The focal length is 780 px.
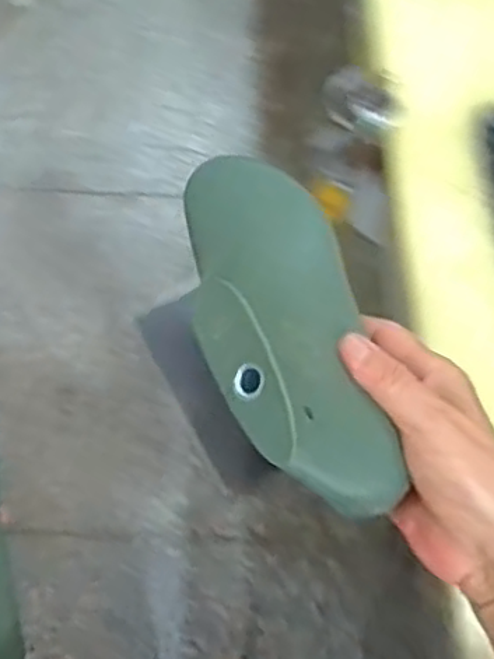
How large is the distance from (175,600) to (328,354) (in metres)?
1.04

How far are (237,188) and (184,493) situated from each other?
0.97m

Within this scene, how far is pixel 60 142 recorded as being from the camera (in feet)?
5.25

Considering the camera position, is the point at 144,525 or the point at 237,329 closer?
the point at 237,329

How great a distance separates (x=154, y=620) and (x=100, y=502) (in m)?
0.19

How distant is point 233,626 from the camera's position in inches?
51.16

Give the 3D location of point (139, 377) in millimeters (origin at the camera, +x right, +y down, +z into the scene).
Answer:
(-192, 78, 1397)

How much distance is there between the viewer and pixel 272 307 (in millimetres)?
364

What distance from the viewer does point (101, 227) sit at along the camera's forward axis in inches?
58.98

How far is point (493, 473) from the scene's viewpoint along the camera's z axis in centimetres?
35.4

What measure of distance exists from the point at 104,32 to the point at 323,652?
1.31 m

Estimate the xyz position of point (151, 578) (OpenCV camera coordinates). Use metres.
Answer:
(-0.157, 0.386, 1.328)

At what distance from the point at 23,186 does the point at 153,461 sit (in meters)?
0.61

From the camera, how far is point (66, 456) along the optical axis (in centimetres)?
136.8

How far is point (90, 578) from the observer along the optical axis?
132.0 centimetres

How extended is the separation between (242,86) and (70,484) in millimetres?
905

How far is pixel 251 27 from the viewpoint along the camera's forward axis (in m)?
1.70

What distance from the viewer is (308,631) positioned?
131.9 centimetres

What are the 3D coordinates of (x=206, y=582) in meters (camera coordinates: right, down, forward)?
(-0.070, 0.388, 1.324)

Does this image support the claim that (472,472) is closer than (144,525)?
Yes
